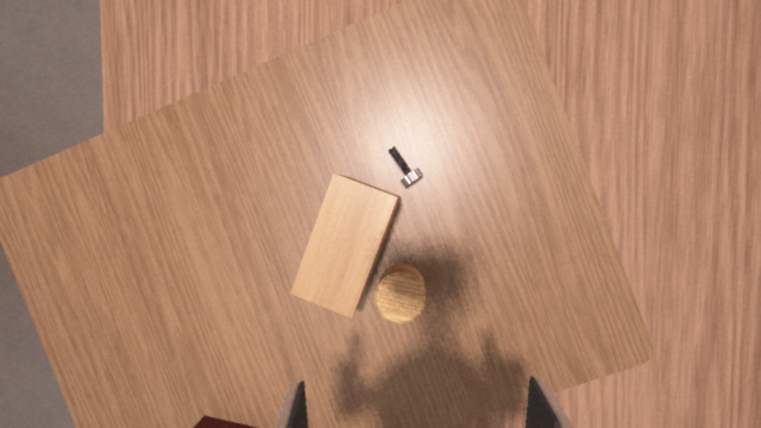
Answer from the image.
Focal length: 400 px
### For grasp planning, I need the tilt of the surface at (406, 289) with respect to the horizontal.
0°

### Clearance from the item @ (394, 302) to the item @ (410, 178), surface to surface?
52 millimetres

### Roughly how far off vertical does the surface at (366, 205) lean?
90°

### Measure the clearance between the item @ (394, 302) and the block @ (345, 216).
7 millimetres

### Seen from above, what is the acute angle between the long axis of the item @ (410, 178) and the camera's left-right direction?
55°

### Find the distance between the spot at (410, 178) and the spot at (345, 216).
56 millimetres

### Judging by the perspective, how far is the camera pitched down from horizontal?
84°

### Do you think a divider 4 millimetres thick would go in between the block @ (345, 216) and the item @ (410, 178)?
Yes

